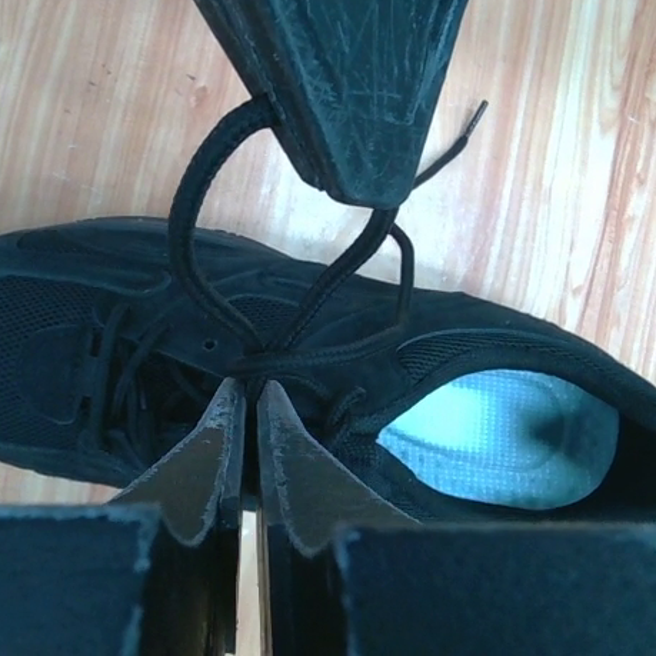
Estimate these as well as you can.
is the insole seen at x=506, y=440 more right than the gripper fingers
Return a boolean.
True
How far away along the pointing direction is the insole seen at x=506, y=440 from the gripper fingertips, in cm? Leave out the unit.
2.9
